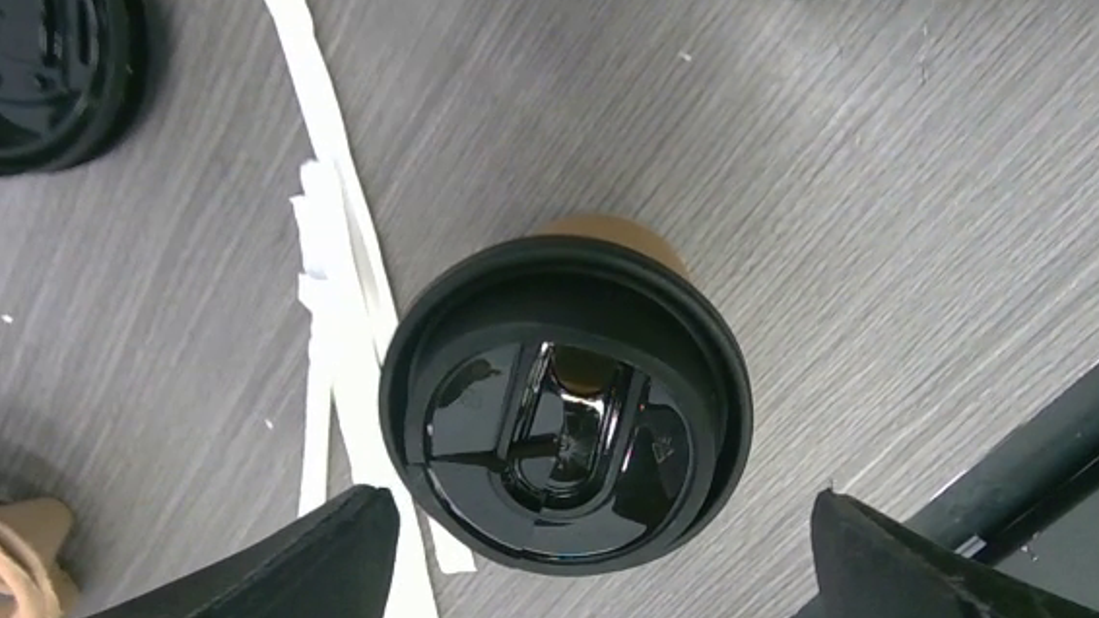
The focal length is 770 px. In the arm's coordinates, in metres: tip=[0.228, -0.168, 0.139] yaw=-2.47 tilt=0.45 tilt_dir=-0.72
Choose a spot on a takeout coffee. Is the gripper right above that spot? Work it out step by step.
Takeout coffee: pixel (562, 428)
Going straight down, the gripper lands at: (613, 452)
Gap right in the image ≈ -0.011 m
Gap up in the image ≈ 0.005 m
Image right, in the arm's axes = (cos(yaw), sin(yaw)) = (cos(-2.47), sin(-2.47)) = (-0.783, -0.622)
Image up, in the arm's axes = (-sin(yaw), cos(yaw)) = (0.622, -0.783)
Move = gap right × image right + gap up × image up = -0.011 × (-0.783, -0.622) + 0.005 × (0.622, -0.783) = (0.012, 0.003) m
New position = tip + move = (0.228, -0.168) + (0.012, 0.003) = (0.240, -0.165) m
Length of the move = √(0.012² + 0.003²) = 0.012 m
Lined up (within 0.02 m)? 0.012 < 0.02, so yes
